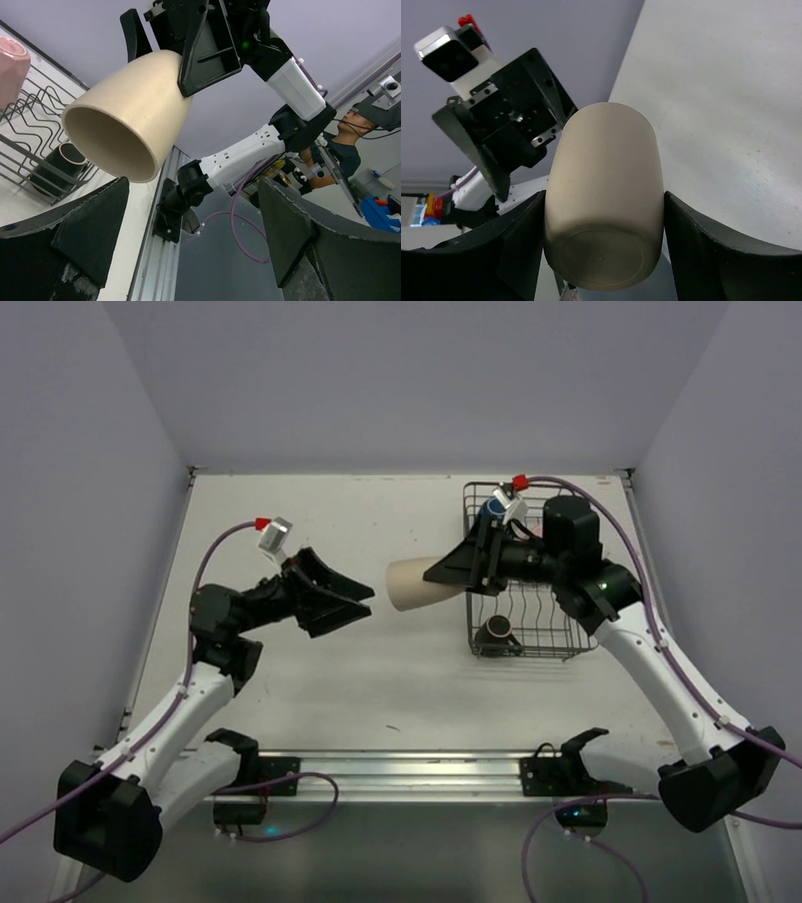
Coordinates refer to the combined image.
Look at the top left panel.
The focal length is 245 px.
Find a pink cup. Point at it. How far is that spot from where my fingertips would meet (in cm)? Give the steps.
Where the fingertips would meet: pixel (191, 193), depth ≈ 14.8 cm
Pink cup: pixel (11, 65), depth ≈ 41.3 cm
Forward = object depth - fingertip depth = 41.3 - 14.8 = 26.5 cm
Right of the fingertips ≈ -32.1 cm
Down from the fingertips ≈ -17.3 cm
Total distance = √(forward² + right² + down²) = √(26.5² + (-32.1)² + (-17.3)²) = 45.1 cm
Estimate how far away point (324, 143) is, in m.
0.913
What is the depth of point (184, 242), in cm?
60.3
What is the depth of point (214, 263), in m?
0.633
